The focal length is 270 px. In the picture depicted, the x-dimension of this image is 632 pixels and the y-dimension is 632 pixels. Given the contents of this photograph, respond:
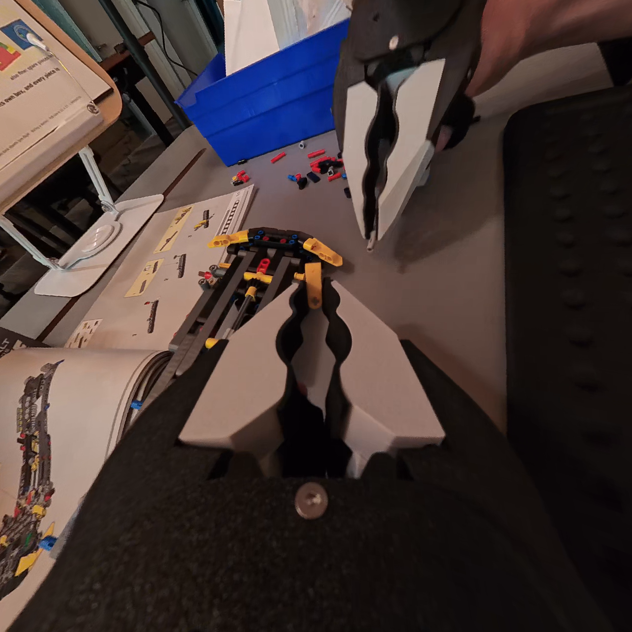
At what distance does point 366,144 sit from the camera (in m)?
0.181

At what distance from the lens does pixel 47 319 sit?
370 mm

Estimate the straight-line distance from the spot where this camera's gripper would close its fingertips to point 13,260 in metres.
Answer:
2.841

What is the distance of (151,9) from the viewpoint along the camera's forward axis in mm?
3536

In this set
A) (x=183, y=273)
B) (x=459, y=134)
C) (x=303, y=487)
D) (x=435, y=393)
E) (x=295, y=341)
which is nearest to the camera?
(x=303, y=487)

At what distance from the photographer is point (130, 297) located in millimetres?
319

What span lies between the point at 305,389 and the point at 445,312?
0.355 feet

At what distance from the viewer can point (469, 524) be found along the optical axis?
0.047 m

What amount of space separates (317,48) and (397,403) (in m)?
0.406

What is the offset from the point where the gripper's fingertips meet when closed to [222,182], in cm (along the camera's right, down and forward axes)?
(-14.7, -19.5, 26.4)

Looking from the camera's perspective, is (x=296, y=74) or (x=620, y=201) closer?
(x=620, y=201)

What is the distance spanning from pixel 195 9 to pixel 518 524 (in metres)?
6.335

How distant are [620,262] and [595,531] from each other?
0.129m

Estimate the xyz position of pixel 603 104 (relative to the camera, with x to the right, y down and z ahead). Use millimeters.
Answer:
(222, -163, 205)

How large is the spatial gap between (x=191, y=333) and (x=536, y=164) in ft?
0.921

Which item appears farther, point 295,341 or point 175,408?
point 295,341

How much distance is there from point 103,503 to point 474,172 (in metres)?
0.313

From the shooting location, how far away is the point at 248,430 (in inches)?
2.59

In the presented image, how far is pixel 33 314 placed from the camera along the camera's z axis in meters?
0.395

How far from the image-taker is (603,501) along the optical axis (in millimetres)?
97

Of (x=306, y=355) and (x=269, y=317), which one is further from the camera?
(x=306, y=355)

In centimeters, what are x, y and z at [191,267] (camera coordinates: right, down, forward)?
(-14.6, -5.7, 31.2)

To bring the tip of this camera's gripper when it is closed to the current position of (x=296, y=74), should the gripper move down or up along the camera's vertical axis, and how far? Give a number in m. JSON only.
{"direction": "up", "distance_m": 0.284}

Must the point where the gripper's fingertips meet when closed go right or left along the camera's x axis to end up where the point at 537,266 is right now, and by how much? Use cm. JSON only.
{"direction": "right", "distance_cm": 13.0}

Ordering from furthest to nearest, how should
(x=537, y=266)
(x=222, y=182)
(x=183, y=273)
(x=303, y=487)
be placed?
(x=222, y=182)
(x=183, y=273)
(x=537, y=266)
(x=303, y=487)

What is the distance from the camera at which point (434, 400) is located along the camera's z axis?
0.243 ft

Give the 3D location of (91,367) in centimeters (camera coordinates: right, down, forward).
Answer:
(-18.6, 4.3, 21.9)
